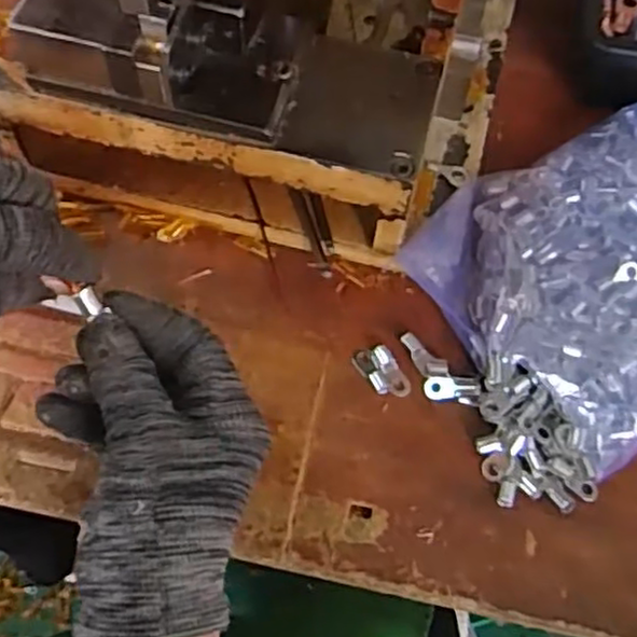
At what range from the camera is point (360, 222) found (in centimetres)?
43.5

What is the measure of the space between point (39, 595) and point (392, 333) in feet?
2.649

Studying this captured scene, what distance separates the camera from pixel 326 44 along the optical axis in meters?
0.408

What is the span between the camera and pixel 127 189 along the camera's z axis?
44.8 cm

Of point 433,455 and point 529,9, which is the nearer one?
point 433,455

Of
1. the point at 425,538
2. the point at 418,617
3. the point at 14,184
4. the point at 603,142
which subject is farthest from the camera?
the point at 418,617

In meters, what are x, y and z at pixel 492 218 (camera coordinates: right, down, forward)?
(0.098, -0.057, 0.429)

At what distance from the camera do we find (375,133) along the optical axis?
0.381 m

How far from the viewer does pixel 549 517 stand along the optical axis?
0.379 metres

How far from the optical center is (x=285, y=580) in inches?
22.02

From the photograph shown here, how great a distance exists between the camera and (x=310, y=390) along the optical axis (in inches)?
16.03

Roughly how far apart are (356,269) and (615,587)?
21.2 cm

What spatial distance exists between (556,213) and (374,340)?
0.120 m

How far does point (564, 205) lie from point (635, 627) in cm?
21.4

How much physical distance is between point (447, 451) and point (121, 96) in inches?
9.66

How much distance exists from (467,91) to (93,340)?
12.03 inches

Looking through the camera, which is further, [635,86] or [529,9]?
[529,9]

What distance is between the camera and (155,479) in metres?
0.262

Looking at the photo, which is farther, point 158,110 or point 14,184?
point 158,110

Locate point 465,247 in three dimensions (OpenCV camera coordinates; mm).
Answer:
(84, -41, 436)

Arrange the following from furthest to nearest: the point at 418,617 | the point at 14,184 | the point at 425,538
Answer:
the point at 418,617 → the point at 425,538 → the point at 14,184

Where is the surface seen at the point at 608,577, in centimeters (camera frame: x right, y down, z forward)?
(13.9, 12.4, 36.7)

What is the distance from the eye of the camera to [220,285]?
1.426 ft
